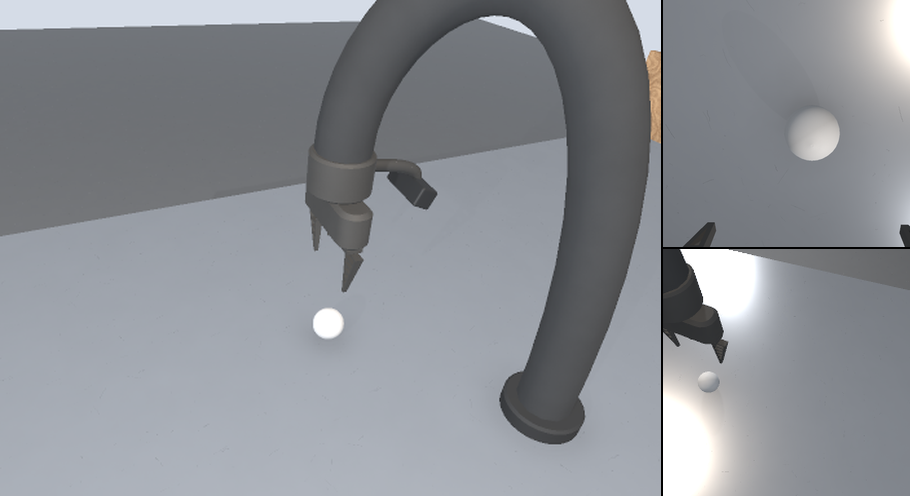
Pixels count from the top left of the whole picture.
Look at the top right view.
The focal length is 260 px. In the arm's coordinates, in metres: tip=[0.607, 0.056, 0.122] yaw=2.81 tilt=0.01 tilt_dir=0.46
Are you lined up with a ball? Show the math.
Ball: pixel (812, 133)
Spot straight below the gripper: (807, 151)
Gap right in the image ≈ 0.002 m
Gap up in the image ≈ 0.013 m
Image right, in the arm's axes = (cos(yaw), sin(yaw)) = (cos(2.81), sin(2.81)) = (-0.946, 0.326)
Image up, in the arm's axes = (-sin(yaw), cos(yaw)) = (-0.326, -0.946)
Move = gap right × image right + gap up × image up = 0.002 × (-0.946, 0.326) + 0.013 × (-0.326, -0.946) = (-0.006, -0.012) m
Goal = tip + move = (0.607, 0.056) + (-0.006, -0.012) = (0.601, 0.044) m
Distance to move = √((-0.006)² + (-0.012)²) = 0.013 m
Lined up (within 0.02 m)? 0.013 < 0.02, so yes
